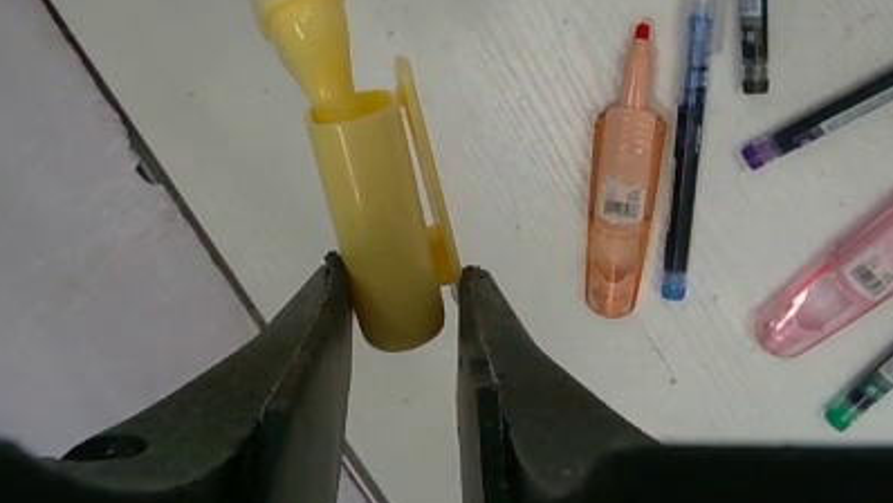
### Edge to edge, how wide is the orange marker in mm?
25

### The orange marker, length end to end in mm?
115

### Between the orange marker located at x=631, y=131 and the yellow clip cap located at x=396, y=254, how far is it in mm?
213

### What's the depth to the orange marker in mm?
330

### From the camera, how far is the yellow clip cap located at x=396, y=254 in mm?
134

